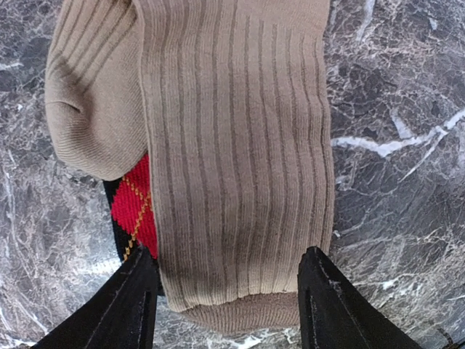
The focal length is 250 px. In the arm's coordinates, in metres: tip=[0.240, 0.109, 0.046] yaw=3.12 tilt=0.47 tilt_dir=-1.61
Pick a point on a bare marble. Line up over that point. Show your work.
Bare marble: pixel (396, 51)
Spot straight below the gripper: (228, 238)
Gap right in the picture ≈ 0.090 m
Gap up in the picture ≈ 0.093 m
Picture right, in the arm's axes = (cos(yaw), sin(yaw)) = (cos(3.12), sin(3.12)) = (-1.000, 0.022)
Picture up, in the arm's axes = (-sin(yaw), cos(yaw)) = (-0.022, -1.000)
Move = gap right × picture right + gap up × picture up = 0.090 × (-1.000, 0.022) + 0.093 × (-0.022, -1.000) = (-0.092, -0.091) m
New position = tip + move = (0.240, 0.109) + (-0.092, -0.091) = (0.148, 0.018) m
Distance to move = √((-0.092)² + (-0.091)²) = 0.129 m
Lined up before moving (within 0.02 m)? 0.129 ≥ 0.02, so no
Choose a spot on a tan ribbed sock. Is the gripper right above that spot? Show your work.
Tan ribbed sock: pixel (236, 112)
Spot straight below the gripper: (228, 238)
Gap right in the picture ≈ 0.003 m
Gap up in the picture ≈ 0.052 m
Picture right, in the arm's axes = (cos(yaw), sin(yaw)) = (cos(3.12), sin(3.12)) = (-1.000, 0.022)
Picture up, in the arm's axes = (-sin(yaw), cos(yaw)) = (-0.022, -1.000)
Move = gap right × picture right + gap up × picture up = 0.003 × (-1.000, 0.022) + 0.052 × (-0.022, -1.000) = (-0.004, -0.052) m
New position = tip + move = (0.240, 0.109) + (-0.004, -0.052) = (0.236, 0.057) m
Distance to move = √((-0.004)² + (-0.052)²) = 0.052 m
Lined up (within 0.02 m)? 0.052 ≥ 0.02, so no
